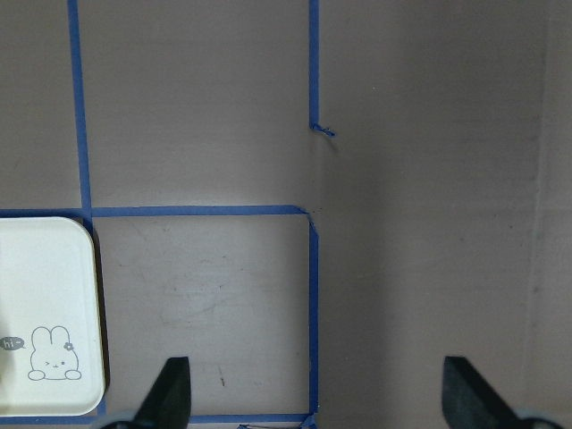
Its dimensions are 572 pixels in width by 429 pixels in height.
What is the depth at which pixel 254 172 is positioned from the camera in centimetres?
43.5

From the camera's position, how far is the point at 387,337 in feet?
1.512

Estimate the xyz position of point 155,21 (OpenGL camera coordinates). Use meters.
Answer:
(-0.132, 0.195, -0.414)

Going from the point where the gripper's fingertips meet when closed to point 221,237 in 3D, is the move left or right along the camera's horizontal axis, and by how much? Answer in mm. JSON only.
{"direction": "left", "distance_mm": 84}

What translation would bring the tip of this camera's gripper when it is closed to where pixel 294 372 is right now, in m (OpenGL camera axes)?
(-0.005, -0.118, -0.305)

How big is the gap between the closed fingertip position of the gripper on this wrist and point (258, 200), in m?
0.291

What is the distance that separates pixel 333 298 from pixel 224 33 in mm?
298

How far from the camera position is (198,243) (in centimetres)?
44.4

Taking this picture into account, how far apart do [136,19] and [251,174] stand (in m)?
0.192

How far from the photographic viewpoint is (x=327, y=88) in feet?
1.391

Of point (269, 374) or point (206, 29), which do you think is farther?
point (269, 374)

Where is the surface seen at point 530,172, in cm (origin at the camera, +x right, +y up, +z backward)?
(25.7, 4.6, -43.8)

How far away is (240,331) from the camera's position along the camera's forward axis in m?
0.458

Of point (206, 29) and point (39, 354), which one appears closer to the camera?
point (206, 29)

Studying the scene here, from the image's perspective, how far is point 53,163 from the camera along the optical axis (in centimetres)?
43.1

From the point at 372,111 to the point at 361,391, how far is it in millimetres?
310

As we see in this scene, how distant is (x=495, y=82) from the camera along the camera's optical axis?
1.396 feet

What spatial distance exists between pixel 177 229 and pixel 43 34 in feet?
0.773

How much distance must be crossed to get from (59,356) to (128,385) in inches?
3.22

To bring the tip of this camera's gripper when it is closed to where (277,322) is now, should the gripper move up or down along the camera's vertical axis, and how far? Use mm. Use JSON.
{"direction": "down", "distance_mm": 59}

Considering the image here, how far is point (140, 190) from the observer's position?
1.430 feet

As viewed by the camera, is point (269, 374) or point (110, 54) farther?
point (269, 374)

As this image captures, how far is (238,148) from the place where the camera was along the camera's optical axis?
43.1cm

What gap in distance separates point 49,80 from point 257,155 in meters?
0.224

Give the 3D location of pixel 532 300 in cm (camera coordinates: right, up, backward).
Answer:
(27.0, -9.3, -45.8)
